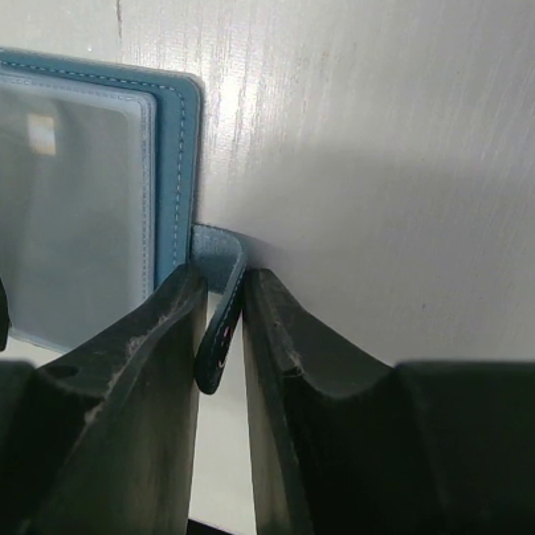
- Is the wallet leftwards compared to the claw? Answer yes or no.
- yes
- How far away from the viewer does the wallet sit in inches?
- Depth: 6.0 in.
